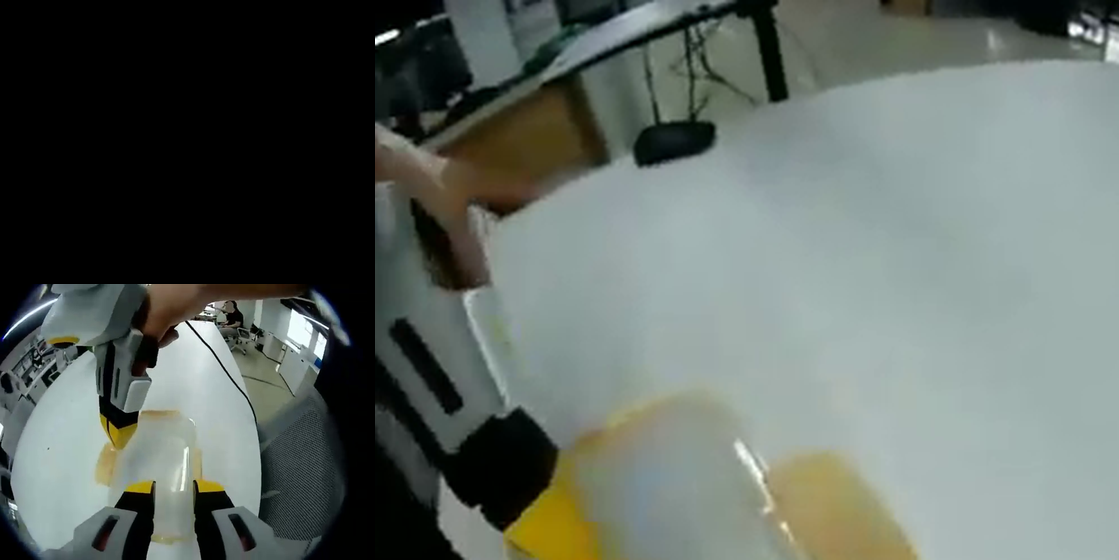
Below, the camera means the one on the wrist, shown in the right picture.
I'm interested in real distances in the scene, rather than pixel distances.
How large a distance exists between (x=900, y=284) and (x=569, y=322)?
25.1 cm

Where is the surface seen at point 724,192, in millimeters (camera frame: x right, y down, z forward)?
(-23, -83, 445)

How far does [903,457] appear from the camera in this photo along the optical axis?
0.212m

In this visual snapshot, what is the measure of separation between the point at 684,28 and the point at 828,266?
440 mm

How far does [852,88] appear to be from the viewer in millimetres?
597

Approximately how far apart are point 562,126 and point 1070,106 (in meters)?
1.621

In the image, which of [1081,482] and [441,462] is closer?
[441,462]

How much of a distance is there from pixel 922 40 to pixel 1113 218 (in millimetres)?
3720

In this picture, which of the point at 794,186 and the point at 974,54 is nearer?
the point at 794,186

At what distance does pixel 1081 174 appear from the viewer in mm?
361

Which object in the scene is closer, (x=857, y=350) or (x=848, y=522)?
(x=848, y=522)

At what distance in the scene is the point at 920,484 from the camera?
199 mm

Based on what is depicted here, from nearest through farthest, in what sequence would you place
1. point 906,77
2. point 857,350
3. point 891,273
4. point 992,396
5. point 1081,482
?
point 1081,482, point 992,396, point 857,350, point 891,273, point 906,77

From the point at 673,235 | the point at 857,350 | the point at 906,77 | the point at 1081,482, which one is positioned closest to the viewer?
the point at 1081,482

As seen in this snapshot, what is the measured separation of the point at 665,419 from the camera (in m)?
0.268

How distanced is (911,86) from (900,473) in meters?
0.528

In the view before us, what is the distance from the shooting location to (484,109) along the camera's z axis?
1.510 metres

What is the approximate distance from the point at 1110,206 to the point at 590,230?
484 mm

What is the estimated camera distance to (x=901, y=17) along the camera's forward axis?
13.441 ft

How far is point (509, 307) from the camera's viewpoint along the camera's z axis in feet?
1.351

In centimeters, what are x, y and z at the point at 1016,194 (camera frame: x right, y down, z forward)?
(21.8, -8.3, 35.1)

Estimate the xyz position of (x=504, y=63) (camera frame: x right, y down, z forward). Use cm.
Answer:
(-190.7, -175.8, 308.5)

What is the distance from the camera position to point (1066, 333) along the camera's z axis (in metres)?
0.239
